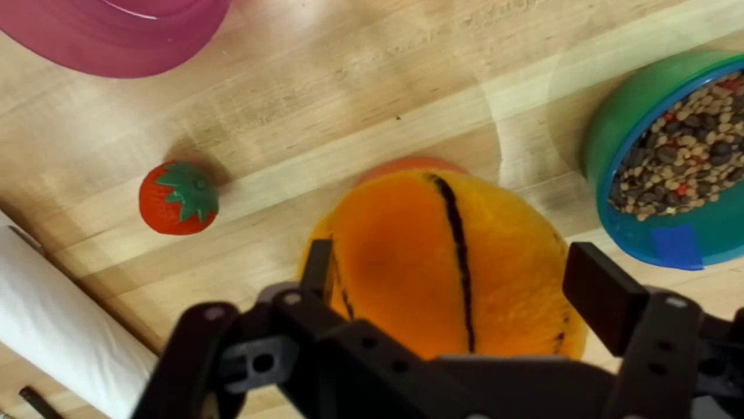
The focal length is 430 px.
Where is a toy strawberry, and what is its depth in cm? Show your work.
Position in the image: (179, 207)
Endpoints: (178, 160), (178, 234)
Span in pixels = 234 - 160 = 74 px
Actual span: about 4.2 cm
Depth = focal length * actual span / span in pixels = 430 * 4.2 / 74 = 24.4 cm
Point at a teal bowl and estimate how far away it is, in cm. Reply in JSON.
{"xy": [690, 240], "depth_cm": 24.7}
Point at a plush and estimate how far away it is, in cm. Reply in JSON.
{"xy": [450, 254], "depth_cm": 15.3}
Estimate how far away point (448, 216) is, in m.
0.160
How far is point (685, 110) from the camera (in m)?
0.217
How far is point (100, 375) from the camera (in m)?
0.309
